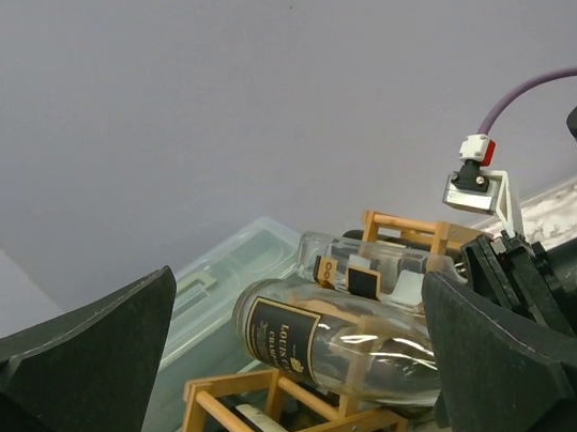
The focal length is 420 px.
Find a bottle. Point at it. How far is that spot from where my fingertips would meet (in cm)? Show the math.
Where the fingertips would meet: at (298, 279), depth ≈ 14.9 cm
Bottle: at (358, 346), depth ≈ 31.8 cm
Forward = object depth − fingertip depth = 31.8 − 14.9 = 16.9 cm
Right of the fingertips ≈ 3.8 cm
Down from the fingertips ≈ 7.3 cm
Distance = √(forward² + right² + down²) = √(16.9² + 3.8² + 7.3²) = 18.8 cm
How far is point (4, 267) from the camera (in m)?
0.64
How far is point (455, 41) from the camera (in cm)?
68.4
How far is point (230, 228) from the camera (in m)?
0.74
